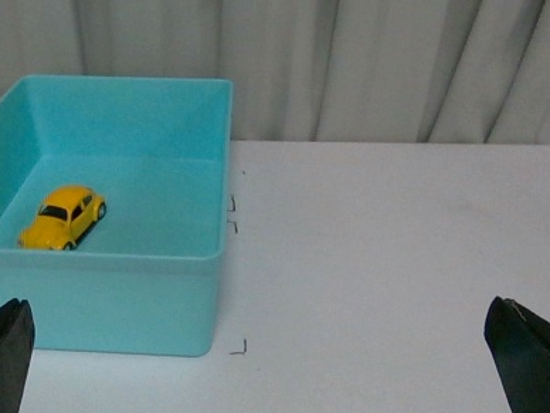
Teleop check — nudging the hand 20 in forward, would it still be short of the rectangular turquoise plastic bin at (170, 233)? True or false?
false

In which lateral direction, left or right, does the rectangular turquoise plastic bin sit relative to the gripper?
left

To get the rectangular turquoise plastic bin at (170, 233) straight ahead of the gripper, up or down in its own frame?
down

